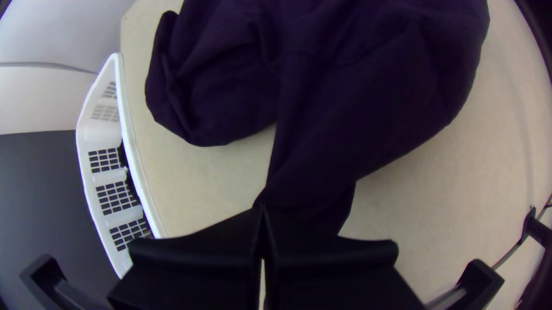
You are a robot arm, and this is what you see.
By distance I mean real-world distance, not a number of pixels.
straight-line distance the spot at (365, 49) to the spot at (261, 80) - 102 mm
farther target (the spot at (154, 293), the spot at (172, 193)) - the spot at (172, 193)
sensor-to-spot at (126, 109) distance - 295 mm
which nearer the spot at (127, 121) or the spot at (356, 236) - the spot at (356, 236)
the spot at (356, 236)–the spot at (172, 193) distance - 249 mm
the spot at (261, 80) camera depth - 169 mm
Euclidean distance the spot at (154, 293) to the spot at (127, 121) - 354 mm
